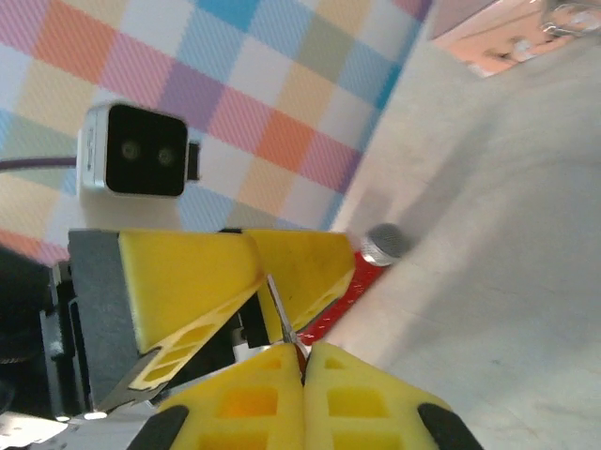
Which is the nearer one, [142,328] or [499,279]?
[142,328]

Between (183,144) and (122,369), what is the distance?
0.392ft

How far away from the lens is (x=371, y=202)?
559 mm

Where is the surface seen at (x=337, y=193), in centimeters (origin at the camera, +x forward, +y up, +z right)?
(71.5, 6.3, 8.0)

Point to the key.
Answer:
(278,306)

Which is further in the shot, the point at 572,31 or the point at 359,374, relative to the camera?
the point at 572,31

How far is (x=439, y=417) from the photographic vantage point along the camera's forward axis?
2.34 inches

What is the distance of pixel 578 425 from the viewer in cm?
23.9

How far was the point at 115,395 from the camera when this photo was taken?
106 mm

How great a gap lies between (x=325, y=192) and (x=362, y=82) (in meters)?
0.214

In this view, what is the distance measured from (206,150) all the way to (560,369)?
1.805 feet

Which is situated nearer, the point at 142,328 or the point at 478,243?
the point at 142,328

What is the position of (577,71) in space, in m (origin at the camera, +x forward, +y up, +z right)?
(0.326, 0.138, 0.250)

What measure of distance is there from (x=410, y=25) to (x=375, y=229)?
1.500 ft

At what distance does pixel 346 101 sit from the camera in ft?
2.217

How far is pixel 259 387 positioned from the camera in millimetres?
71

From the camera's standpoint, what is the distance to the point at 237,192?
2.157ft

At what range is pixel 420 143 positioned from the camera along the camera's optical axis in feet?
1.634
